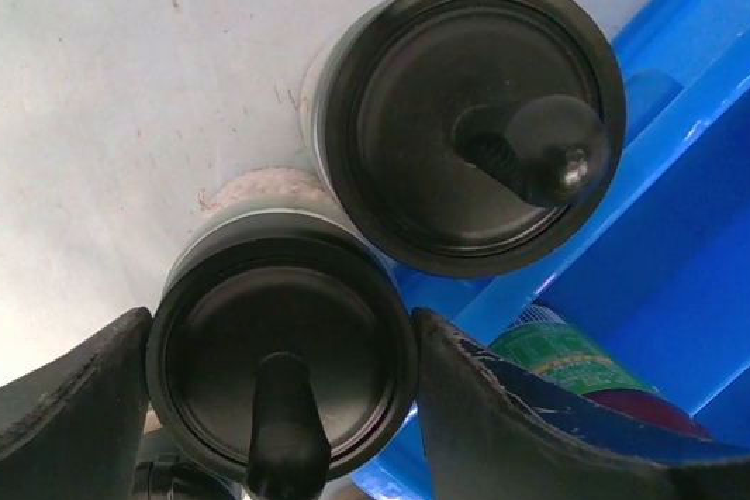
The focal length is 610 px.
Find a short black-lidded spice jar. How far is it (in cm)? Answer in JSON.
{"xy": [279, 388], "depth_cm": 11.7}
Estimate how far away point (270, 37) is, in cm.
21.9
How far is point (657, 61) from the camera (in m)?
0.176
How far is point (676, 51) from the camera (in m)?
0.169
